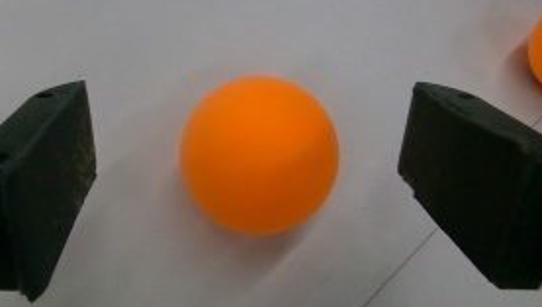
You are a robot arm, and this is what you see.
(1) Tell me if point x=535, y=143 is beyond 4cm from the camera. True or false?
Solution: true
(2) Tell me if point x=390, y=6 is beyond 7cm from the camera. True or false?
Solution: true
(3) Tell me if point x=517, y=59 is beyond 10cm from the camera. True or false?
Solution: true
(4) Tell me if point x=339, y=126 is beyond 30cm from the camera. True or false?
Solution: false
